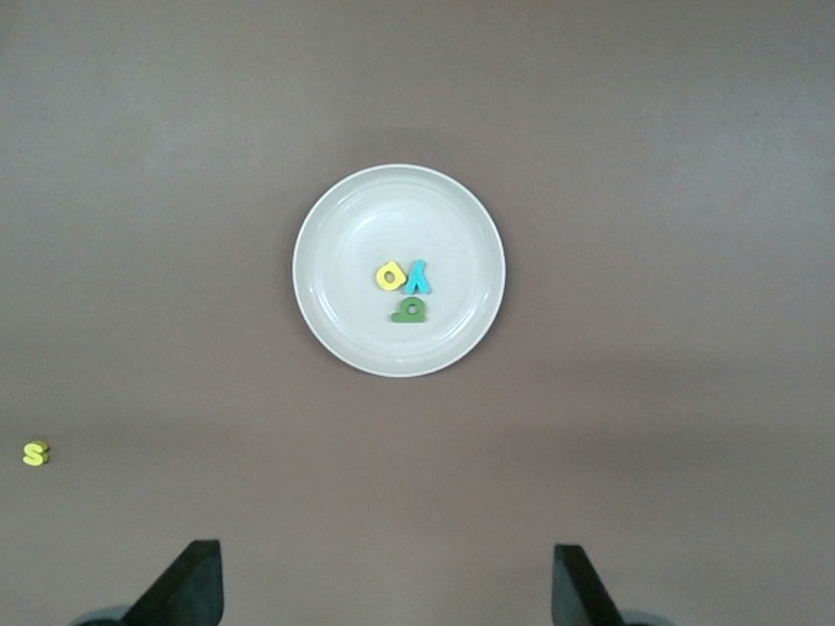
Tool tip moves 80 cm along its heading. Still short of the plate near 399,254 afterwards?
no
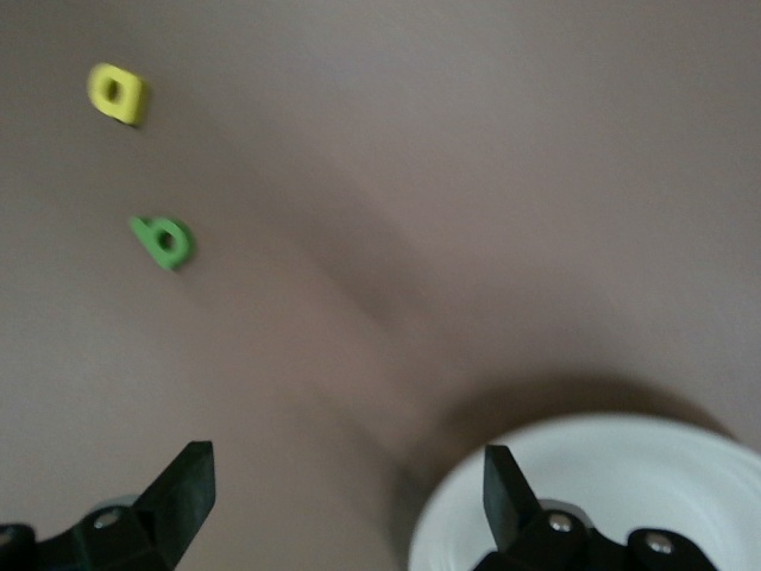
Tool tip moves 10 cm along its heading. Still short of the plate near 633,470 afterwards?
no
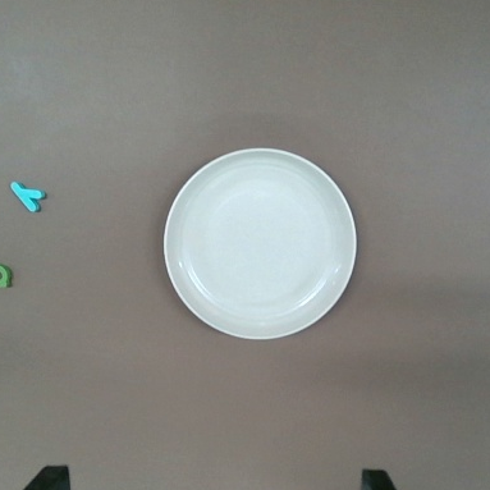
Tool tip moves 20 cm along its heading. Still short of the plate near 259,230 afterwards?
yes
